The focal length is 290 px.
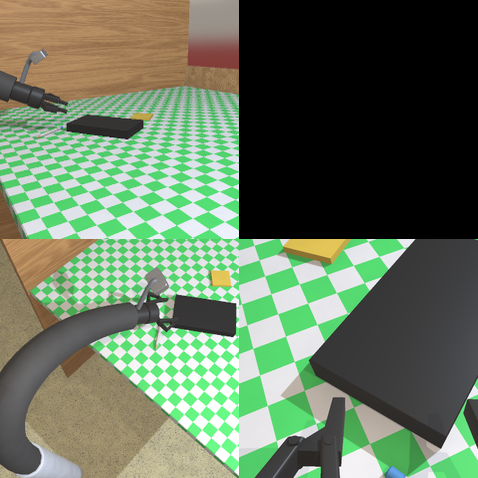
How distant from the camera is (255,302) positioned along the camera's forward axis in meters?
0.307

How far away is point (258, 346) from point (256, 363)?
20 mm

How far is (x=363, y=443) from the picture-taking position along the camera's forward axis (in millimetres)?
212

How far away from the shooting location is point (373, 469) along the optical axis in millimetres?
201

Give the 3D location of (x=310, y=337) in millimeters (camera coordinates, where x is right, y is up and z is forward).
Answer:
(-46, 20, 273)

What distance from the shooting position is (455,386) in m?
0.200

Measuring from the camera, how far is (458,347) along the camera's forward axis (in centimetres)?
21.8

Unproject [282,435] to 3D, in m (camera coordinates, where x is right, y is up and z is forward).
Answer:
(-0.059, -0.059, 0.223)

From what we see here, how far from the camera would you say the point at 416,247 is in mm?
290

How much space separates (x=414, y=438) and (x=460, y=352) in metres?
0.074

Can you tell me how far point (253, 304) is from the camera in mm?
306

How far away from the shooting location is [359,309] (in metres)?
0.251

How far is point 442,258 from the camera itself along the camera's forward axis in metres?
0.276

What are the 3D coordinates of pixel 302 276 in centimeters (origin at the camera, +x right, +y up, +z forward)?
(-6.2, 9.2, 32.3)
